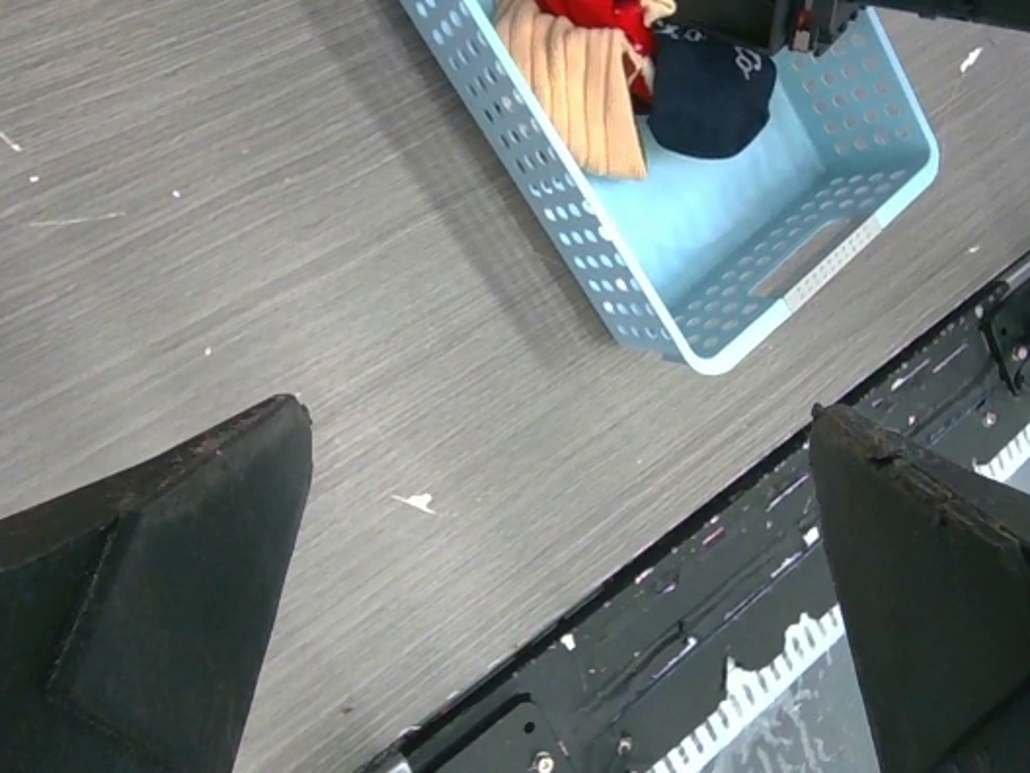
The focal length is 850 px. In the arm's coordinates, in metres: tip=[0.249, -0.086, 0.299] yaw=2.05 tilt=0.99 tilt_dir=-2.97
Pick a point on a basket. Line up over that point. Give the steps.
Basket: pixel (701, 246)
Going straight down, the gripper lands at: (312, 373)
Error right in the picture ≈ 0.223 m
Error up in the picture ≈ 0.073 m
Picture right, in the arm's axes = (cos(yaw), sin(yaw)) = (cos(2.05), sin(2.05)) = (-0.461, 0.887)
Picture up, in the arm's axes = (-sin(yaw), cos(yaw)) = (-0.887, -0.461)
Move = error right · picture right + error up · picture up = 0.223 · (-0.461, 0.887) + 0.073 · (-0.887, -0.461) = (-0.168, 0.164) m
New position = tip + move = (0.249, -0.086) + (-0.168, 0.164) = (0.081, 0.078) m
Length of the move = √((-0.168)² + 0.164²) = 0.235 m
Lined up to begin with (within 0.02 m)? 0.235 ≥ 0.02, so no
